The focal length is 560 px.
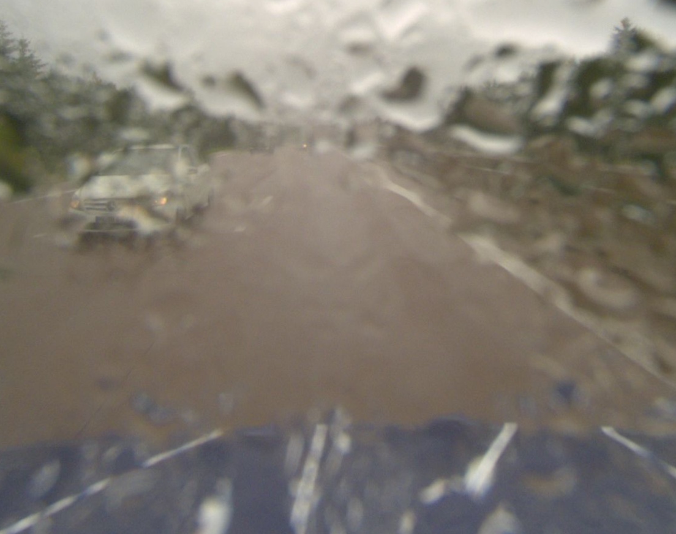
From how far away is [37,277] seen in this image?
7.37m

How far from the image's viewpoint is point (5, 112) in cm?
3886

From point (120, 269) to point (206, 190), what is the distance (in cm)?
407

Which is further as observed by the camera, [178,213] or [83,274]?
[178,213]

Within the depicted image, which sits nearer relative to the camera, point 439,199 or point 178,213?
point 178,213

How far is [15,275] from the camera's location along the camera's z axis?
24.5ft

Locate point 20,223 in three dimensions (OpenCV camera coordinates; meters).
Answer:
(-6.96, -0.98, 12.01)

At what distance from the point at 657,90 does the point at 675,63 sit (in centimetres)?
538

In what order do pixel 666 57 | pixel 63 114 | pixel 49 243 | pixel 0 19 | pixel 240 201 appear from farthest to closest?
pixel 666 57, pixel 63 114, pixel 0 19, pixel 240 201, pixel 49 243

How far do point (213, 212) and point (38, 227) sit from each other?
3.53 metres

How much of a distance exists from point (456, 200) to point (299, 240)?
5422 mm

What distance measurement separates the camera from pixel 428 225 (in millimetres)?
10525

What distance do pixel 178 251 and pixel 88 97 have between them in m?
59.5

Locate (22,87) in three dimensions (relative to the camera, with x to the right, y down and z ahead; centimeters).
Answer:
(-2405, -1345, 3958)

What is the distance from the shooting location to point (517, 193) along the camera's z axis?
9.47m

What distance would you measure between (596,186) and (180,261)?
8378mm

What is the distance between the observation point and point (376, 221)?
1093 centimetres

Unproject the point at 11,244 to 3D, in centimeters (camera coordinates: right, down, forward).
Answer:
(-574, -42, 970)

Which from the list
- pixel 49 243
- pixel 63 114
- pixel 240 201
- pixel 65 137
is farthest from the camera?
pixel 65 137

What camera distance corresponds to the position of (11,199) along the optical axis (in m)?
17.8

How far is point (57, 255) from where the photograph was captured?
8630 mm

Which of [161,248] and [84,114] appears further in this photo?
[84,114]

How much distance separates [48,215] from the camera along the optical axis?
13511mm
